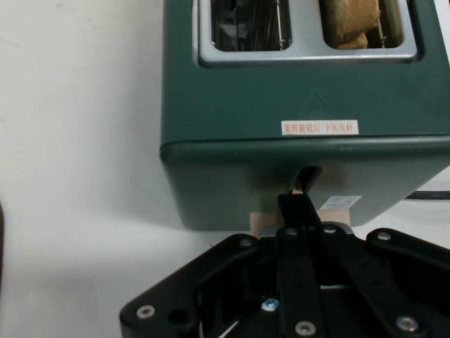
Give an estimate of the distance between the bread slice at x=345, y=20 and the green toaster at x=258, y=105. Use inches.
roughly 2.4 inches
